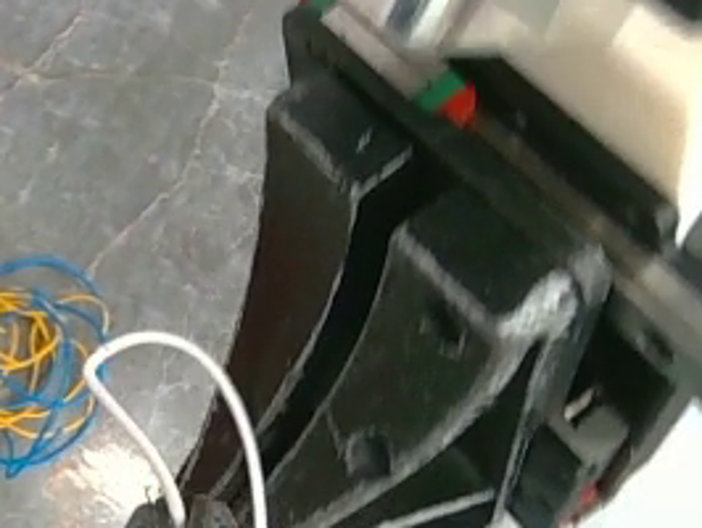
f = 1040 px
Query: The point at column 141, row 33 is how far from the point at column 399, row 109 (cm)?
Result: 31.6
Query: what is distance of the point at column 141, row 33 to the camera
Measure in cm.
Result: 43.5
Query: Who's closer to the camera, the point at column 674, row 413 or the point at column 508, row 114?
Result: point at column 508, row 114
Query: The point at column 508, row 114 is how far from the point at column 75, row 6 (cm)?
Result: 32.0
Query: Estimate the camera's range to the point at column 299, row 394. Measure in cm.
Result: 16.8
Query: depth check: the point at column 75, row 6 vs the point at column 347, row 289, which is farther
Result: point at column 75, row 6
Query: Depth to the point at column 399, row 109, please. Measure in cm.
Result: 14.2
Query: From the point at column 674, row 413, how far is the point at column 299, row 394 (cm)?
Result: 5.8
